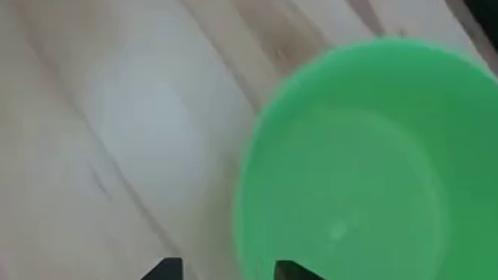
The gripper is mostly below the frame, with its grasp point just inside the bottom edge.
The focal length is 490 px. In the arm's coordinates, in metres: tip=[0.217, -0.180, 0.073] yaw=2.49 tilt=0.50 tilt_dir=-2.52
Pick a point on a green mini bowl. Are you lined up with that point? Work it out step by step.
Green mini bowl: at (399, 191)
Spot straight below the gripper: (176, 267)
Offset right in the picture ≈ 0.097 m
Offset up in the picture ≈ 0.031 m
Picture right, in the arm's axes = (cos(yaw), sin(yaw)) = (cos(2.49), sin(2.49)) = (-0.795, 0.606)
Picture up, in the arm's axes = (-sin(yaw), cos(yaw)) = (-0.606, -0.795)
Move = offset right × picture right + offset up × picture up = 0.097 × (-0.795, 0.606) + 0.031 × (-0.606, -0.795) = (-0.096, 0.034) m
Target = tip + move = (0.217, -0.180) + (-0.096, 0.034) = (0.121, -0.146) m
Length of the move = √((-0.096)² + 0.034²) = 0.102 m
Lined up (within 0.02 m)? 0.102 ≥ 0.02, so no
